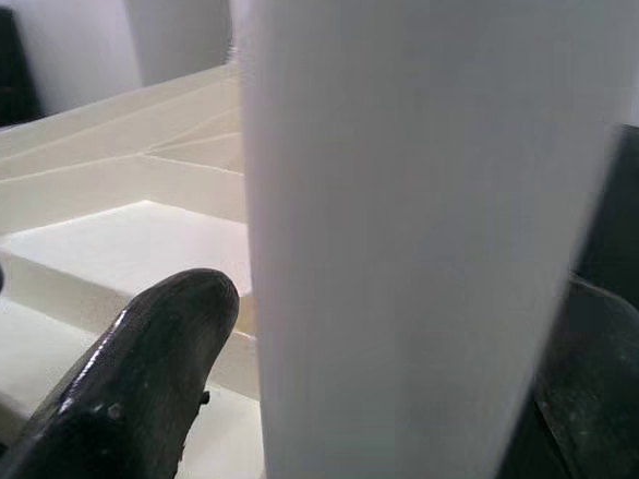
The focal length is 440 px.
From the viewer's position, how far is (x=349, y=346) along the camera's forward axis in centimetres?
6.3

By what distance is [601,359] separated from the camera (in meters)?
0.062

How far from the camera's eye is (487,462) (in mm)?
70

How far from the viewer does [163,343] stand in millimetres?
67

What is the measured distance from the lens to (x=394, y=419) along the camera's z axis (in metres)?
0.062

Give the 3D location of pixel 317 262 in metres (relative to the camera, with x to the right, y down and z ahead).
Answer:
(0.000, 0.003, 0.064)

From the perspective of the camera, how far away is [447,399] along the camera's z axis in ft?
0.204

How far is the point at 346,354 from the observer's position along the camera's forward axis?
2.49 inches

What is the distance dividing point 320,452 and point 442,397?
0.90 inches

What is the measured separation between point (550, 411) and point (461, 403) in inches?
0.61

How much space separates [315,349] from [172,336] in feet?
0.074

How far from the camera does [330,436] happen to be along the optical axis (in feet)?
0.226

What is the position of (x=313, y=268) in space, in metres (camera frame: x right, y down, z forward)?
(-0.001, 0.004, 0.065)

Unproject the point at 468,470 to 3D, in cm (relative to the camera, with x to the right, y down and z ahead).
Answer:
(2.3, 3.6, 6.9)

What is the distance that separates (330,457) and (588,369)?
41 mm

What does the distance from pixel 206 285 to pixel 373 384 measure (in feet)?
0.119

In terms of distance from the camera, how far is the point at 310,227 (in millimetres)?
63

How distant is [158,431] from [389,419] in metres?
0.033

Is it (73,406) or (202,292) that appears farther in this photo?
(202,292)
